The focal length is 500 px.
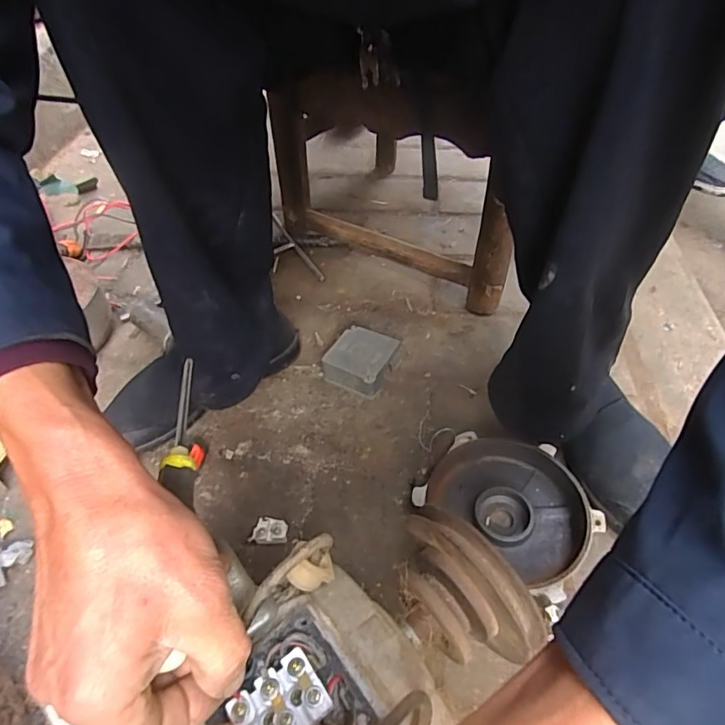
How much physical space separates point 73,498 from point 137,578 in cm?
4.2

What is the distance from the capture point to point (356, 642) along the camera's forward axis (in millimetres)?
272

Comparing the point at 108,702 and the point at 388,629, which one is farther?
the point at 388,629

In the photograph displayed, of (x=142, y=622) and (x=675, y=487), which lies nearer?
(x=675, y=487)

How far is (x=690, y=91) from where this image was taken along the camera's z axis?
238mm

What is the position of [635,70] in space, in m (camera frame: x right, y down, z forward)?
(0.118, -0.126, 0.215)

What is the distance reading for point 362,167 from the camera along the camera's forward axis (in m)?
1.026

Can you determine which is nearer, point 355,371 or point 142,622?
point 142,622

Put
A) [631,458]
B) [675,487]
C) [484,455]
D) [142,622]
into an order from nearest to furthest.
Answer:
[675,487], [142,622], [631,458], [484,455]

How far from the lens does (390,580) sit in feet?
1.483

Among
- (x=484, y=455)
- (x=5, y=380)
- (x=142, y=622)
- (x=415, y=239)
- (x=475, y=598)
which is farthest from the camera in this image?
(x=415, y=239)

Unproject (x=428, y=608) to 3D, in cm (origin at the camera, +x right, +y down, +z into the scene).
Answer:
(4.4, 16.3, 33.1)

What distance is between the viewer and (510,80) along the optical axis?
260mm

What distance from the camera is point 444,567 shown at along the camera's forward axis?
335 mm

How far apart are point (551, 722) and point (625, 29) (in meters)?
0.253

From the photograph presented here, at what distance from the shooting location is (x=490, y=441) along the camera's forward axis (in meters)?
0.515

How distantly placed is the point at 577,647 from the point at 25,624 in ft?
1.662

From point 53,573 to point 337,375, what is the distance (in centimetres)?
41.7

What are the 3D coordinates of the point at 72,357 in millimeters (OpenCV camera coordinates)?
(-148, -3, 255)

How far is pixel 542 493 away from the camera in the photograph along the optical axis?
1.652 feet

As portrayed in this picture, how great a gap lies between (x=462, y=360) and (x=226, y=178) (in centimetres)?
38.9

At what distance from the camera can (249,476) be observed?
0.539 meters

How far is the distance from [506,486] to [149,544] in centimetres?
38.2
